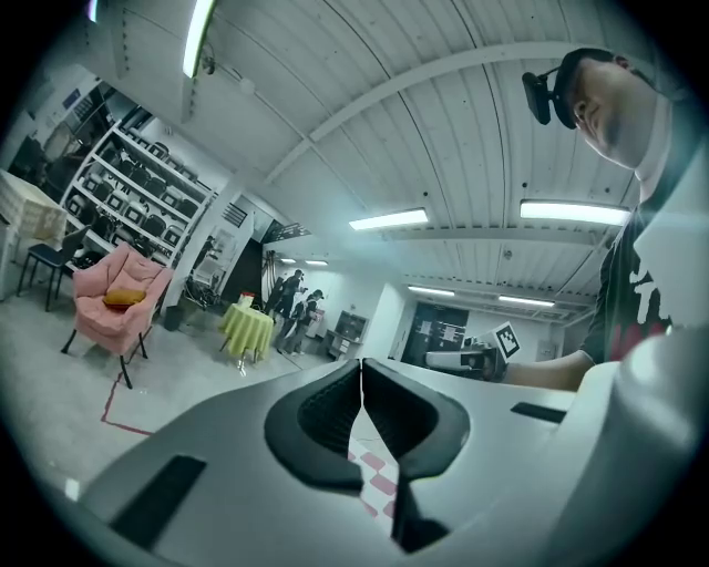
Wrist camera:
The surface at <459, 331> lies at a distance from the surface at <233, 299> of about 7.32m.
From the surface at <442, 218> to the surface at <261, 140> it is 2.82m.
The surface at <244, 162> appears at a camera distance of 2.20m.
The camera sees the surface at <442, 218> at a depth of 2.16m.
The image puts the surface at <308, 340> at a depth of 3.90m.
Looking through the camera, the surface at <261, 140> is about 1.77m away.
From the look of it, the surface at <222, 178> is 4.84m from the camera.
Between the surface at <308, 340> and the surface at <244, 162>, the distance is 3.97m.
